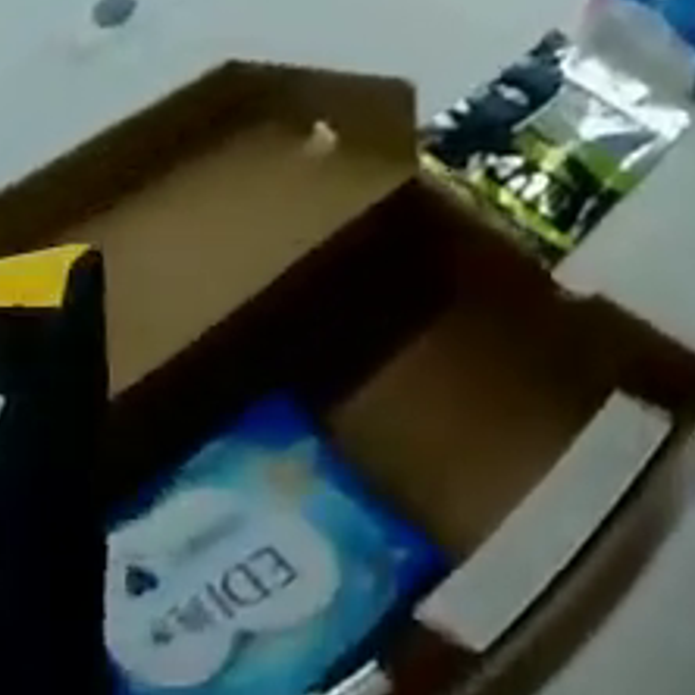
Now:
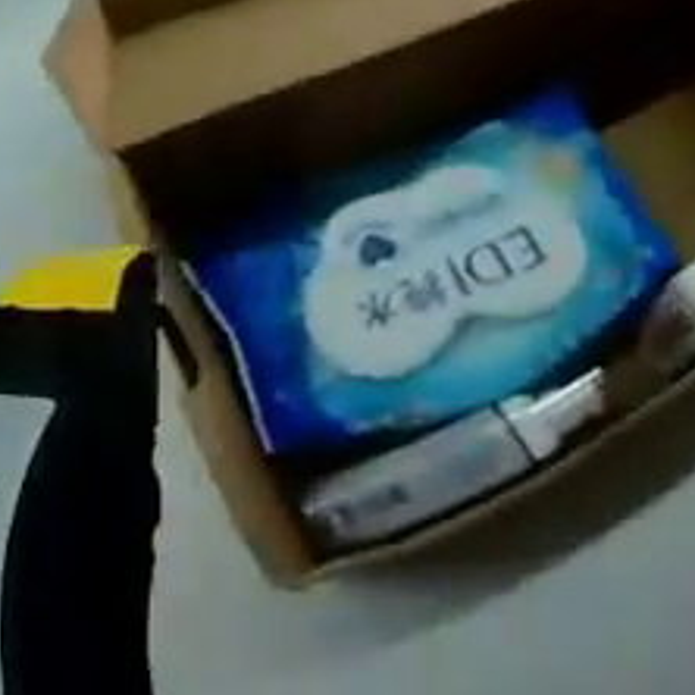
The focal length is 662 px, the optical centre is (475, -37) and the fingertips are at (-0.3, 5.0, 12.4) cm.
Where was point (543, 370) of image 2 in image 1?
[323, 674]
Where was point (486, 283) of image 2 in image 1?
[246, 603]
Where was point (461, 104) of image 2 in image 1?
[181, 427]
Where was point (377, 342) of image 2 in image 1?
[169, 658]
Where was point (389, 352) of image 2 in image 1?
[183, 665]
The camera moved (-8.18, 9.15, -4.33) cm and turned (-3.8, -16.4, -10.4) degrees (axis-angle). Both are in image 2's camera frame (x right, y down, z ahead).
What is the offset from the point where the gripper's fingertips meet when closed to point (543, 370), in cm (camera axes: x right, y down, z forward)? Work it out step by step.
Same point in image 1: (323, 674)
Lens distortion: too large to triangulate
Depth ≈ 20.2 cm
Right of the camera ≈ 2.4 cm
Down from the camera ≈ 14.5 cm
From the fingertips = (right, down, depth) - fingertips = (2.4, 14.5, 20.2) - (-0.3, 5.0, 12.4) = (2.7, 9.5, 7.8) cm
Would closing now pinch that exact spot? no
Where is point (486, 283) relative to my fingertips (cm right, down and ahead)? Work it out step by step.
Same point in image 1: (246, 603)
Lens distortion: too large to triangulate
Depth ≈ 22.7 cm
Right of the camera ≈ 0.4 cm
Down from the camera ≈ 12.0 cm
From the fingertips = (right, down, depth) - fingertips = (0.4, 12.0, 22.7) - (-0.3, 5.0, 12.4) = (0.7, 7.0, 10.3) cm
Would closing now pinch that exact spot? no
